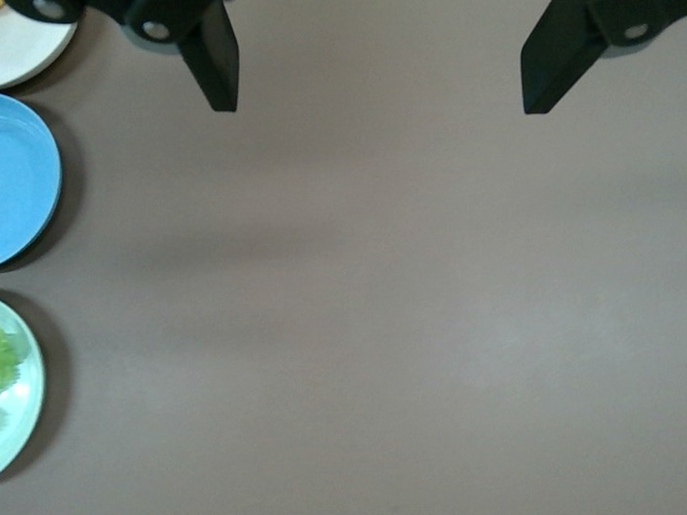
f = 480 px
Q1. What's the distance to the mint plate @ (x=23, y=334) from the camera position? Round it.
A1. Estimated at 48 centimetres.

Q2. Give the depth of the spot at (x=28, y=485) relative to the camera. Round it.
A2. Approximately 47 centimetres.

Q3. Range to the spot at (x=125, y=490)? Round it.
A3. Approximately 47 centimetres.

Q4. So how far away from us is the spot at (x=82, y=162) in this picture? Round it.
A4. Looks like 53 centimetres.

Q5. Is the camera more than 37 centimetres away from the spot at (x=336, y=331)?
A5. Yes.

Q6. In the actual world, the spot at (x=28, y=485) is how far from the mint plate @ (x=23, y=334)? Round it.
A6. 15 centimetres or so.

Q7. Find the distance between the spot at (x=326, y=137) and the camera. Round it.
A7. Close to 52 centimetres.

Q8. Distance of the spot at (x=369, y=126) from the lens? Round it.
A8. Estimated at 52 centimetres.

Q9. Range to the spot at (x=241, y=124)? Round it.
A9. About 53 centimetres from the camera.

